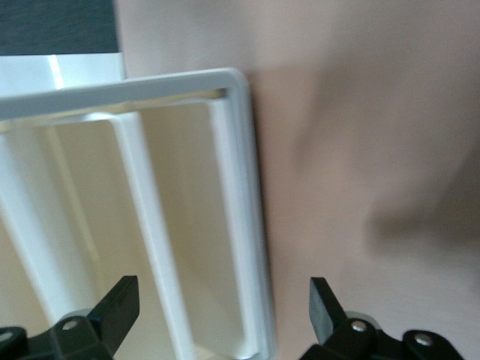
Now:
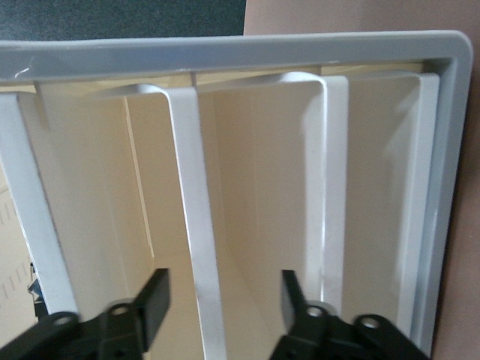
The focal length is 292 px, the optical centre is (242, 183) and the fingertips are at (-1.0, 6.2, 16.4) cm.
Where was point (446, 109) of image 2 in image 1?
[237, 123]
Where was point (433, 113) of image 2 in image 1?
[231, 127]
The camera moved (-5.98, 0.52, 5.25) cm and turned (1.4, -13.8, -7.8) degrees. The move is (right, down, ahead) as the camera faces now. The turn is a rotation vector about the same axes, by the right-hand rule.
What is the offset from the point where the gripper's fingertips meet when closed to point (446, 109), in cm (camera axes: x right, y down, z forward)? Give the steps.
In image 1: (237, 123)
Lens distortion: small
Corrected for the turn = (237, 123) rotated by (-1.4, 13.8, 7.8) degrees = (316, 134)
Shift in x = 316 − 446 = -130 px
Pixels from centre = 316 − 242 = 74 px
Depth = (focal length × move right − pixels from centre × move ahead) / shift = (292 × (-5.98) − 74 × 5.25) / (-130) = (-1746.16 − 388.5) / (-130) = -2134.66 / (-130) = 16.4 cm
Right of the camera ≈ 11.6 cm
Down from the camera ≈ -4.2 cm
From the fingertips = (right, down, depth) − fingertips = (11.6, -4.2, 16.4) − (-1.0, 6.2, 16.4) = (12.6, -10.4, 0.0) cm
Would the fingertips close on that exact spot? no
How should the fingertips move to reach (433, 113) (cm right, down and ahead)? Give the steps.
In image 1: (231, 127)
Lens distortion: small
Corrected for the turn = (231, 127) rotated by (-1.4, 13.8, 7.8) degrees = (309, 137)
Shift in x = 309 − 433 = -124 px
Pixels from centre = 309 − 242 = 67 px
Depth = (focal length × move right − pixels from centre × move ahead) / shift = (292 × (-5.98) − 67 × 5.25) / (-124) = (-1746.16 − 351.75) / (-124) = -2097.91 / (-124) = 16.9 cm
Right of the camera ≈ 11.2 cm
Down from the camera ≈ -4.1 cm
From the fingertips = (right, down, depth) − fingertips = (11.2, -4.1, 16.9) − (-1.0, 6.2, 16.4) = (12.2, -10.3, 0.5) cm
Would the fingertips close on that exact spot? no
